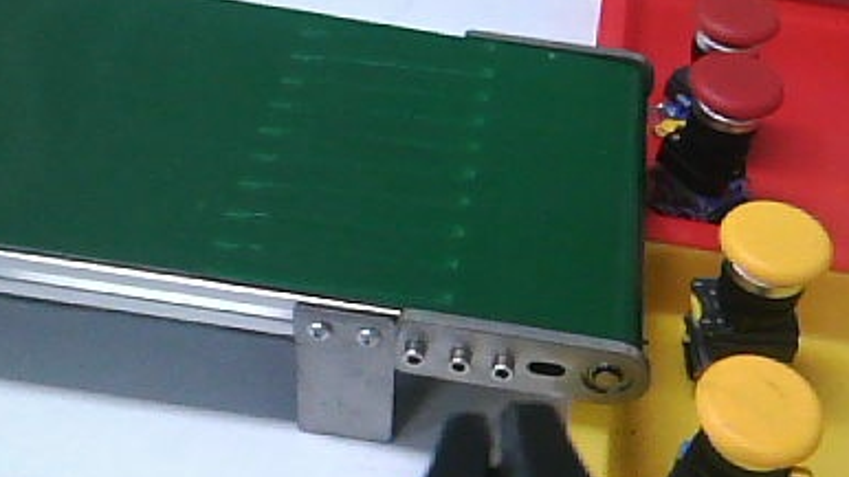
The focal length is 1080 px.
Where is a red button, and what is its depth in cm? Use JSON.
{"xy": [733, 16], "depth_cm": 46.1}
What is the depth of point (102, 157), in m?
0.38
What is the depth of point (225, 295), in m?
0.34
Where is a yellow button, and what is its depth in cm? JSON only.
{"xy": [757, 412], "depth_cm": 31.8}
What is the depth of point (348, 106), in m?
0.41
